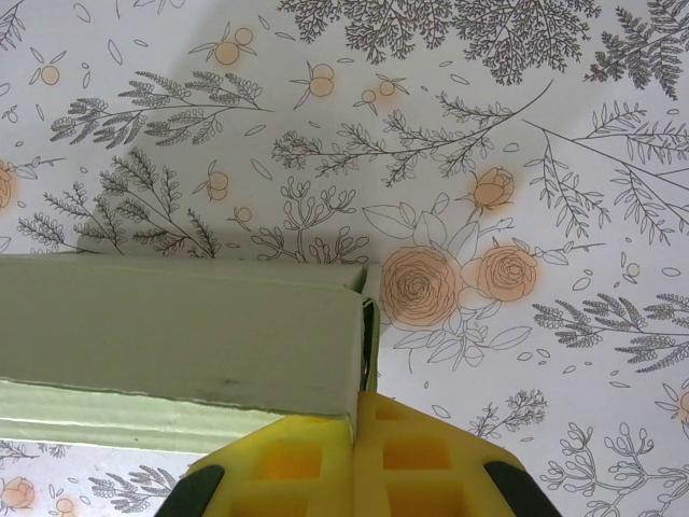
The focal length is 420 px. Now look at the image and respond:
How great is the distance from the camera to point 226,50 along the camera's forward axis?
19.8 centimetres

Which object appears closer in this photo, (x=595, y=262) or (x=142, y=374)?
(x=142, y=374)

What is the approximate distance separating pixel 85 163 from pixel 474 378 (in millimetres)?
217

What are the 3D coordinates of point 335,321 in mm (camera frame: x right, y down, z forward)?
(-3, 14, 95)

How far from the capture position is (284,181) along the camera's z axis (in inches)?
7.86

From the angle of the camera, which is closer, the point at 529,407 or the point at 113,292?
the point at 113,292

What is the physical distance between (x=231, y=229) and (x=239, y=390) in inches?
5.27

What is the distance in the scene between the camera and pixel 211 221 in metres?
0.203

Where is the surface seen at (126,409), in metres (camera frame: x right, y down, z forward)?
(-0.056, 0.039, 0.106)

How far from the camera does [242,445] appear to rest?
7.0cm

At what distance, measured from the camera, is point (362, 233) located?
19.8cm

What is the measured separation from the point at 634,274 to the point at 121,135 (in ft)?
0.826

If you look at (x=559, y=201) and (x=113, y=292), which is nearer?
(x=113, y=292)

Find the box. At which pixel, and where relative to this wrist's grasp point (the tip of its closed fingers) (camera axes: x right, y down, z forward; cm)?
[172, 323], offset (-4.0, -2.1, 0.0)

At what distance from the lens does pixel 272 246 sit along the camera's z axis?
20.2 centimetres

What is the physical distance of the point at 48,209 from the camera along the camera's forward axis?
0.209 m

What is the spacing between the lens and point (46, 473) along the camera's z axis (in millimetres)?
218

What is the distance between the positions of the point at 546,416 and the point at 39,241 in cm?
26.4
